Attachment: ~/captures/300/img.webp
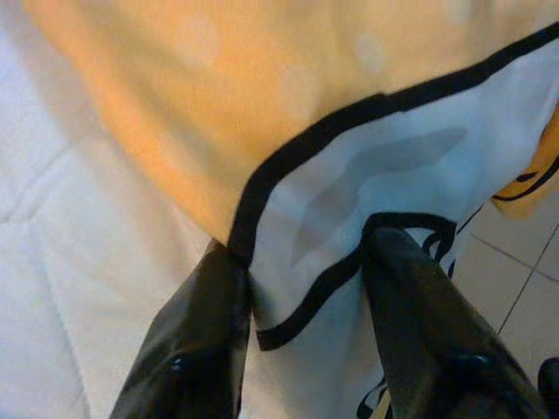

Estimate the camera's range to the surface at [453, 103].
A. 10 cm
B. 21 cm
A.
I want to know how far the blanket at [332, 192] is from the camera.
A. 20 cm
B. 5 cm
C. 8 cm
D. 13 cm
C.
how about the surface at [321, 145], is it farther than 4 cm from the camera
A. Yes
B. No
A.
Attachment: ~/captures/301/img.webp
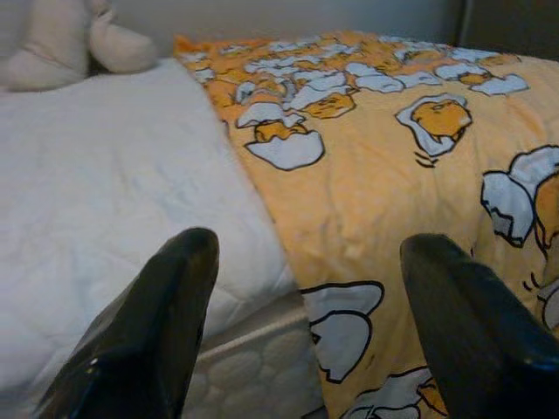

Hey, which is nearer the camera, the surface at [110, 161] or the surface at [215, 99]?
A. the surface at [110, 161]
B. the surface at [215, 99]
A.
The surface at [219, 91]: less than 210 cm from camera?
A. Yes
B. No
A.
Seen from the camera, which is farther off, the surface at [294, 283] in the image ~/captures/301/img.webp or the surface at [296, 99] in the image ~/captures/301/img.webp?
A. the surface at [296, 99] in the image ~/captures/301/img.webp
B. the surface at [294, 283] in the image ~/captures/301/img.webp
A.
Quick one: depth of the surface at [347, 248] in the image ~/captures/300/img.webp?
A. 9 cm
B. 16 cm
A.
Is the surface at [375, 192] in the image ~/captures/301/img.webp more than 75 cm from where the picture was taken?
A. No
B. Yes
A.
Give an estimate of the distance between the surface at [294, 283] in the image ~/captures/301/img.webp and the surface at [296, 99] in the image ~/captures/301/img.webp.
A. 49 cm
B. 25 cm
A.
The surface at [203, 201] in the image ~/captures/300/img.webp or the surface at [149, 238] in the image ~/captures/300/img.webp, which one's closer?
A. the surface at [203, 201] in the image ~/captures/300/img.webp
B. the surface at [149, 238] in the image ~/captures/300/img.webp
A.
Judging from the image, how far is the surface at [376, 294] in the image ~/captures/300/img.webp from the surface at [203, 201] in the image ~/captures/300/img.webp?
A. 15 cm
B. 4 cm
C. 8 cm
B.
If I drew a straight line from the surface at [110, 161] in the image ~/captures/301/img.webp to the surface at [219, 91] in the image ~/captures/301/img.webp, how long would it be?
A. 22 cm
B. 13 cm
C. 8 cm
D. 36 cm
D.
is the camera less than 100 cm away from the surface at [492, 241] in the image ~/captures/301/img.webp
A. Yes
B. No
A.
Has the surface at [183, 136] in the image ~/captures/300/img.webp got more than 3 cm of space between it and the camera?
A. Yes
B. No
A.
